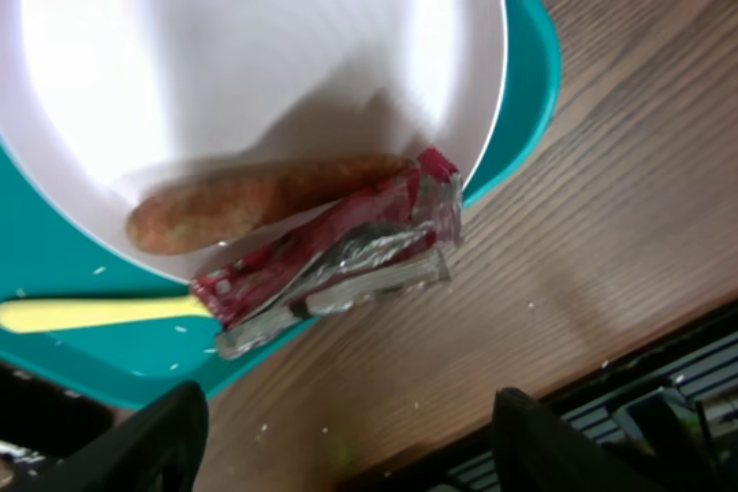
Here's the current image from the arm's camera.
[request] Project the fingertip-to-red-and-white wrapper vector onto the approach axis: how long is it, in millimeters? No need to be exact.
[reply] 68mm
[request] How far is the round white plate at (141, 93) from where the fingertips are, in millimeters? No need to be exact.
[reply] 145mm
[request] Vertical offset of the red-and-white wrapper w.r.t. gripper axis, gripper frame. Answer in millimeters. No need to be exact.
[reply] Up by 1mm
